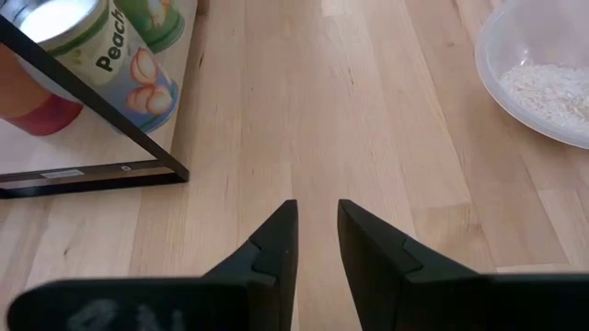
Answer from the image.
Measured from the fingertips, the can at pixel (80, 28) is eighteen centimetres away.
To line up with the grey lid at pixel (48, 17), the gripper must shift left.
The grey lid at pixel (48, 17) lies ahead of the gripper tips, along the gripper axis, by ten centimetres.
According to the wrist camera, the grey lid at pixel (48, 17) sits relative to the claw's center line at eight centimetres up.
